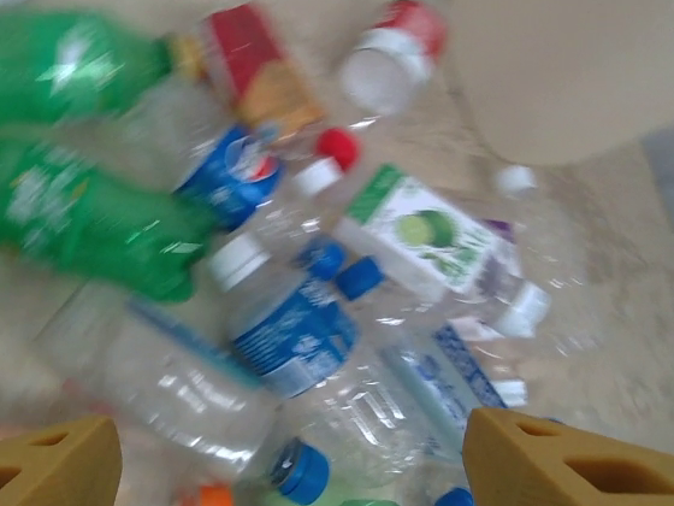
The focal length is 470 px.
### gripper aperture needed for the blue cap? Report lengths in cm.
2.9 centimeters.

